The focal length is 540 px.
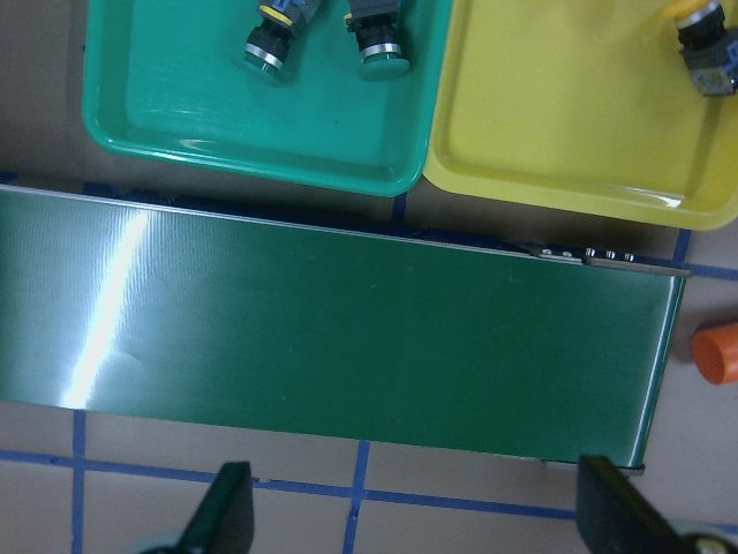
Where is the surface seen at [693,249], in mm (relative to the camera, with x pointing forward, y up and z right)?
(445, 23, 268)

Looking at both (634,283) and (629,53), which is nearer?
(634,283)

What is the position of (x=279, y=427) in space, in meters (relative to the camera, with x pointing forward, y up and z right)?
(0.390, -0.109, -0.067)

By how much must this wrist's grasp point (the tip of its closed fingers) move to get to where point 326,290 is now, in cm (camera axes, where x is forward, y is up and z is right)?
(21.2, 4.9, -4.3)

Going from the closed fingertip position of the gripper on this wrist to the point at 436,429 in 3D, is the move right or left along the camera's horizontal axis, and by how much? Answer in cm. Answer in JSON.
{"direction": "right", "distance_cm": 3.6}

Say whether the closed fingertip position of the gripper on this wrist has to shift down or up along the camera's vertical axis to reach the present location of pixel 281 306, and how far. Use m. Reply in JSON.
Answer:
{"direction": "up", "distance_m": 0.037}

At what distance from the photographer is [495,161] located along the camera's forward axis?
42.2 cm

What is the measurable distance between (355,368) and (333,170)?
0.483ft

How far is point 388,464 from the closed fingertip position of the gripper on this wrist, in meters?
0.336

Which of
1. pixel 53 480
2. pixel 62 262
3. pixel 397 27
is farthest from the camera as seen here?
pixel 53 480

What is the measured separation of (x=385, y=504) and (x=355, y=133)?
0.327 m

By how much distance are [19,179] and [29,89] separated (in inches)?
2.70

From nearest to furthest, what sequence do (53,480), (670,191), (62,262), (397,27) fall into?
1. (62,262)
2. (397,27)
3. (670,191)
4. (53,480)

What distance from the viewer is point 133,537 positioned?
1.597ft

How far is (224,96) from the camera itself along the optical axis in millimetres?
406

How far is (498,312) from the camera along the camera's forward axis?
378 millimetres

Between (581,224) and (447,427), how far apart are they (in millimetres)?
196

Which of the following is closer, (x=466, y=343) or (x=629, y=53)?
(x=466, y=343)

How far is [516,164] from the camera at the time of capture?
1.389ft

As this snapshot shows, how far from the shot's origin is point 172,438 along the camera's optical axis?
467 mm

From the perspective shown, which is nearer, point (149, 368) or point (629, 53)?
point (149, 368)

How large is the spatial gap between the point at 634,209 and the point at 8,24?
1.597ft

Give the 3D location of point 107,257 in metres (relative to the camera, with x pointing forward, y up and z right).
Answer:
(0.364, 0.013, -0.179)

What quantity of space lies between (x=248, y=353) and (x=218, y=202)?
0.126m

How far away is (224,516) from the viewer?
0.119 meters

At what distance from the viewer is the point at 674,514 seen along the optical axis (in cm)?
49.9

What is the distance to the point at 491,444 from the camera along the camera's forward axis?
0.397 meters
